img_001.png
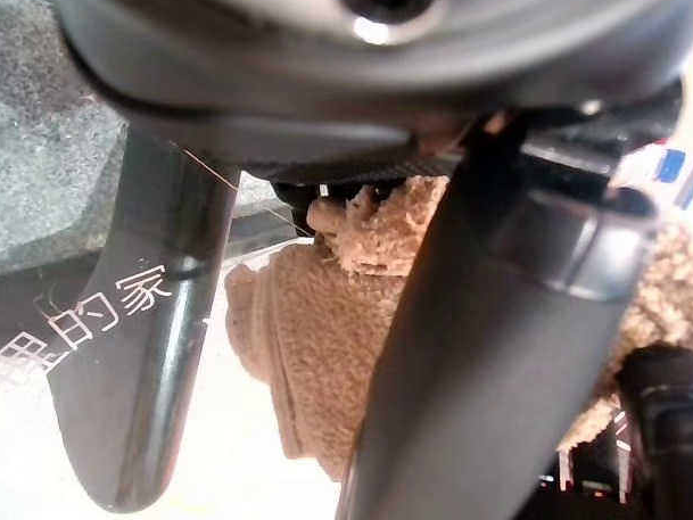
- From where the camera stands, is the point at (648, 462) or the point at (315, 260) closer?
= point at (648, 462)
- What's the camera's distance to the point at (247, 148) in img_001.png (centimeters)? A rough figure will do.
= 6
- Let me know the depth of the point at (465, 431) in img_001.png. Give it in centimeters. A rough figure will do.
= 6
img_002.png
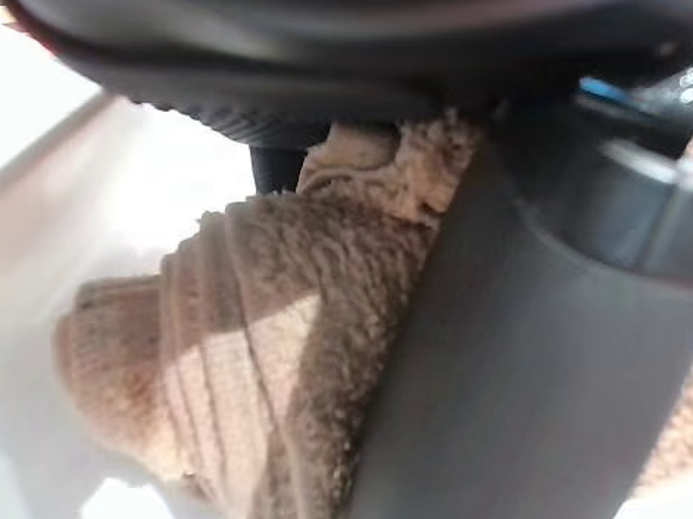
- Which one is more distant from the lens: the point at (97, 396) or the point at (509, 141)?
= point at (97, 396)
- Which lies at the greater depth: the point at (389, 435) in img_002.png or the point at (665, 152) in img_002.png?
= point at (389, 435) in img_002.png
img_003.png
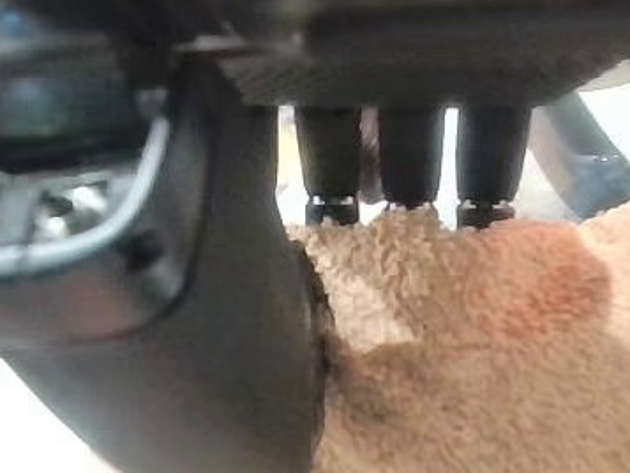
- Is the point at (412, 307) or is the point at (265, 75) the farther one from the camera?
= point at (412, 307)
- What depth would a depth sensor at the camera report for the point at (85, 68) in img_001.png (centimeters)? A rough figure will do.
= 6
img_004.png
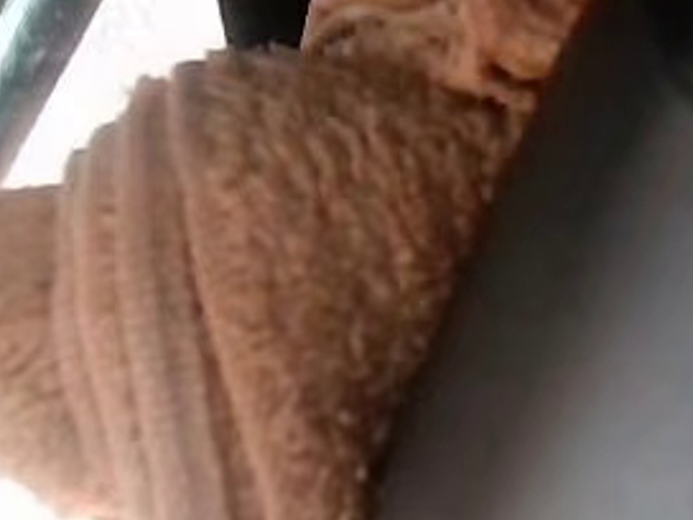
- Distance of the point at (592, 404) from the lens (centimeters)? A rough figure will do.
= 6
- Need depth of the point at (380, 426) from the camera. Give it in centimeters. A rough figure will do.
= 8
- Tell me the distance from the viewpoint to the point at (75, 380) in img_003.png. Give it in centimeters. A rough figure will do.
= 6
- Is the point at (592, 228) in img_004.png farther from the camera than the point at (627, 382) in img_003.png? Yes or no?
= No
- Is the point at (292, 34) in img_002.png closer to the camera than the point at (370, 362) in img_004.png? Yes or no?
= Yes
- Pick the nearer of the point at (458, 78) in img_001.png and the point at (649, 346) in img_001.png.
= point at (458, 78) in img_001.png
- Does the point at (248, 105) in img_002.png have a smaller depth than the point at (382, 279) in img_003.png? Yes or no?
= Yes
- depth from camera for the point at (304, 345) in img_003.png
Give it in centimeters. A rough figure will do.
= 9
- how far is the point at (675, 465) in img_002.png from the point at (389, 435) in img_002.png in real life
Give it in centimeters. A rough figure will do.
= 5
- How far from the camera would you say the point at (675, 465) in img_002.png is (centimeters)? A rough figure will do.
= 7
